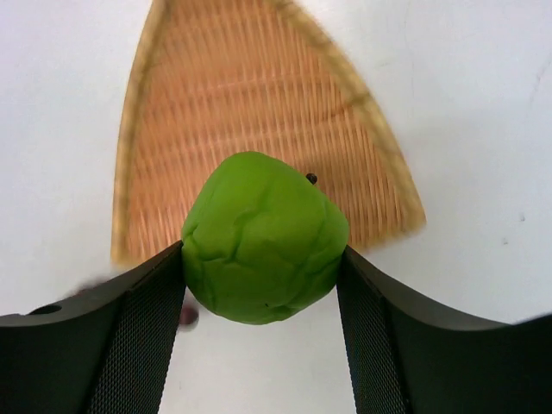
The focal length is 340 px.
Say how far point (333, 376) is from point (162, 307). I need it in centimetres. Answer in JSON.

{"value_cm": 25.2}

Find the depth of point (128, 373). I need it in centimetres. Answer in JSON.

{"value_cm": 9.0}

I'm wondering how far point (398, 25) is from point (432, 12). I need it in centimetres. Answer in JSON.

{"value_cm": 2.4}

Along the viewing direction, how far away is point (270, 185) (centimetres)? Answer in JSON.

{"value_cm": 12.5}

